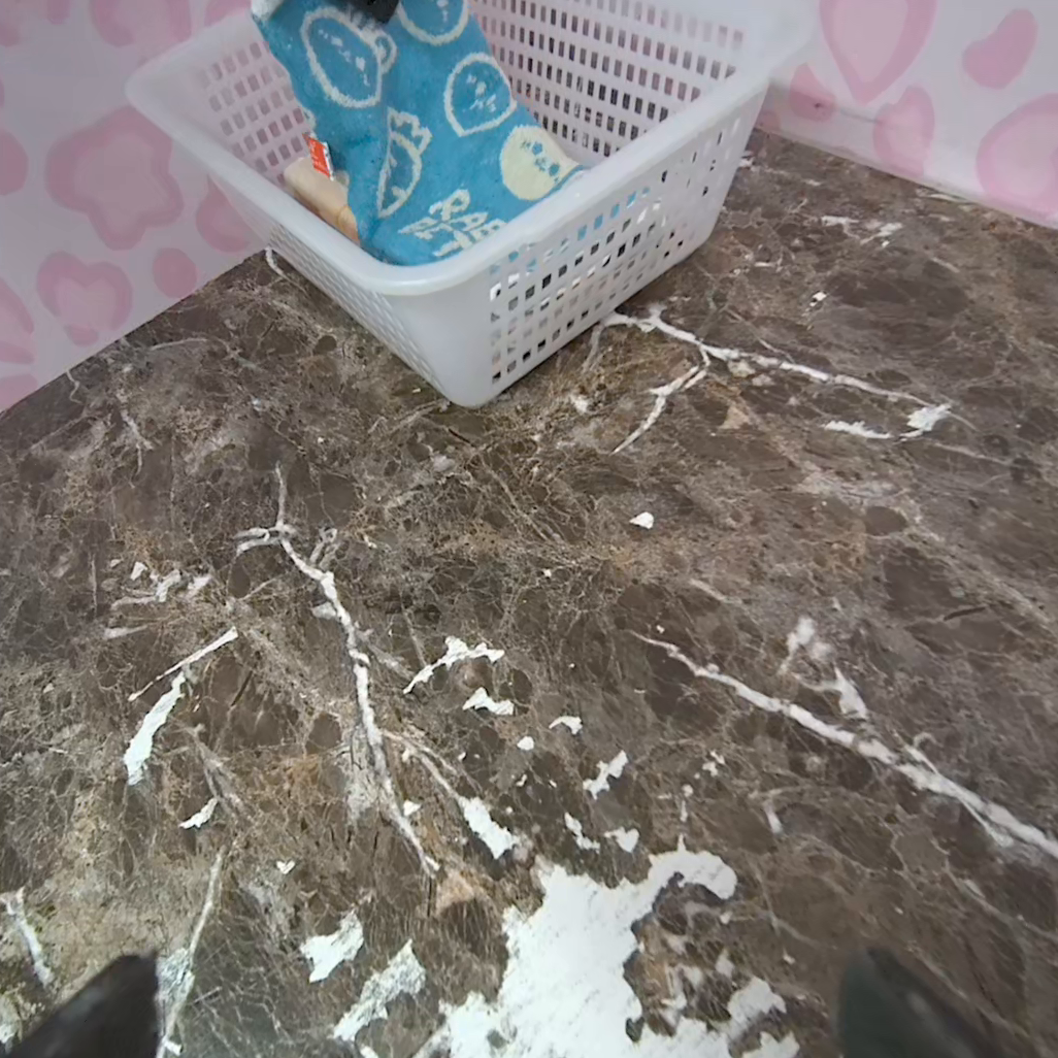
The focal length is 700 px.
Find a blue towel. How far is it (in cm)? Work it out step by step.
Pixel: (449, 158)
Endpoints: (328, 145), (486, 45)
Size in the image = √((486 − 328)² + (145 − 45)²) = 187 px
Real size ≈ 10.9 cm
Distance = focal length × real size ÷ size in the image = 700 × 10.9 ÷ 187 = 40.8 cm
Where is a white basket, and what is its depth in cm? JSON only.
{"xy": [640, 63], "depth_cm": 41.1}
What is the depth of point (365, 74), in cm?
37.3
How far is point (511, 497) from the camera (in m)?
0.346
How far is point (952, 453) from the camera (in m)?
0.315
